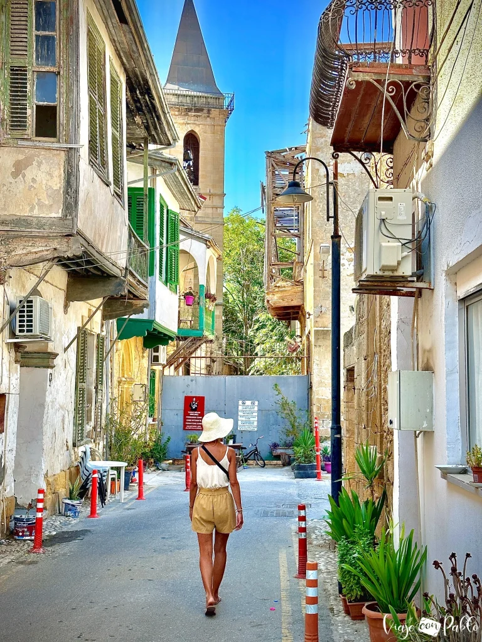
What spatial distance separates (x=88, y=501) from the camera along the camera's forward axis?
587 inches

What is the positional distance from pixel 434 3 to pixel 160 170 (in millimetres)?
12527

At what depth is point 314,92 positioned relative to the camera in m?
8.54

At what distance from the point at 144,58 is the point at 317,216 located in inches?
518

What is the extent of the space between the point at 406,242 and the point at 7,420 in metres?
7.00

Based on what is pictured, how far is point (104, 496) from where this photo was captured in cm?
1471

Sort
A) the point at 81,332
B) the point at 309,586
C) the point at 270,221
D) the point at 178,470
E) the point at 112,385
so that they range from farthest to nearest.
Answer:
the point at 270,221, the point at 178,470, the point at 112,385, the point at 81,332, the point at 309,586

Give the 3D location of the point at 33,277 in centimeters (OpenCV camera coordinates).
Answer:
(-326, -69, 1193)

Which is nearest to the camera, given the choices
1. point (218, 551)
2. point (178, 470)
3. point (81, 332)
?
point (218, 551)

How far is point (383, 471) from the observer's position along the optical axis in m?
8.81

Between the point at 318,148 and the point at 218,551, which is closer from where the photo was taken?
the point at 218,551

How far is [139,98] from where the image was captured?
46.8 feet

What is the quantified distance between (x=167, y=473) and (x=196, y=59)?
32.8 m

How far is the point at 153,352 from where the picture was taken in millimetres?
25172

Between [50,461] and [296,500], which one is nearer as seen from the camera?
[50,461]

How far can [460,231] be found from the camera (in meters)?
5.39

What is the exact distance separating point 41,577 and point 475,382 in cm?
589

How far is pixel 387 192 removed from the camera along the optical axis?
20.7 ft

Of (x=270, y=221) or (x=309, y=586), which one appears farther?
(x=270, y=221)

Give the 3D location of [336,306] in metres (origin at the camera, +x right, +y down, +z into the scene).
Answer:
(1.25, -0.19, 9.97)

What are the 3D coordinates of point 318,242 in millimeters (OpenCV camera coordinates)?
(2579, -2600, 25266)

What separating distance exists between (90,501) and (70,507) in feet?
5.55

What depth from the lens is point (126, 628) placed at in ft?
22.4
